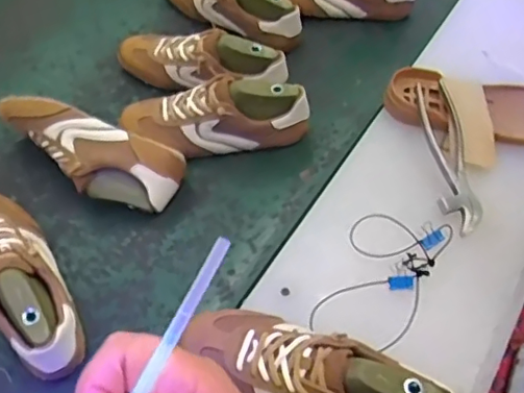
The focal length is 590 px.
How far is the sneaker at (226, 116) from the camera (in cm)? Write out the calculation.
Opposite edges: (121, 127), (309, 103)
Real size across the line of sight ≈ 25.3 cm
Size in the image = √((309 - 121)² + (127 - 103)²) = 190 px
Distance = focal length · real size / size in the image = 590 · 25.3 / 190 = 78.6 cm
